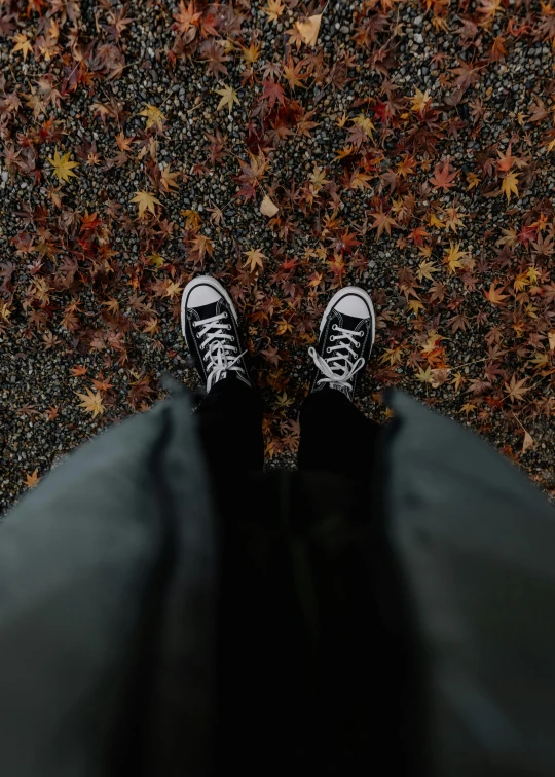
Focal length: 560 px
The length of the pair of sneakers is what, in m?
About 0.362m.
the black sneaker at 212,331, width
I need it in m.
Somewhere near 0.101m.
